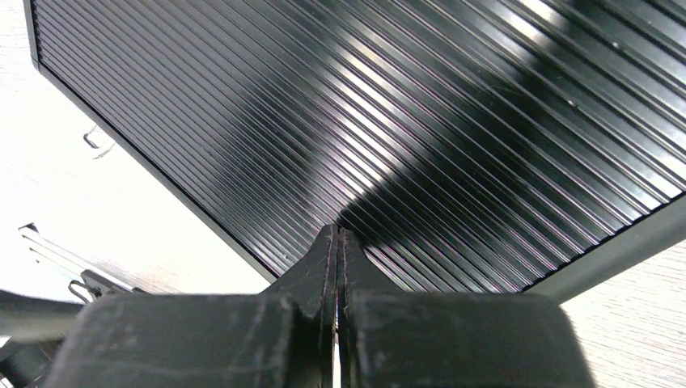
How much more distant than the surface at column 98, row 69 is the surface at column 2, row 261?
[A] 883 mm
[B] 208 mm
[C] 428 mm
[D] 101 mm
[C] 428 mm

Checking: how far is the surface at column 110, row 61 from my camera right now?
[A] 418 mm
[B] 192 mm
[B] 192 mm

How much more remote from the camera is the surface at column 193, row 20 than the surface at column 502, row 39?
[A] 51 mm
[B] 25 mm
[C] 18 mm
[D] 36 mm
[A] 51 mm

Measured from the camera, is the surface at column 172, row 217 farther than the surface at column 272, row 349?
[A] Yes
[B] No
[A] Yes

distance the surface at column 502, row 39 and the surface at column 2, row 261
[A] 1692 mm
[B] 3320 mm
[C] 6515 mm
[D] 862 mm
[D] 862 mm

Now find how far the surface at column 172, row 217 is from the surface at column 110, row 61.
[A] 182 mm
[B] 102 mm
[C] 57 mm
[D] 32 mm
[A] 182 mm

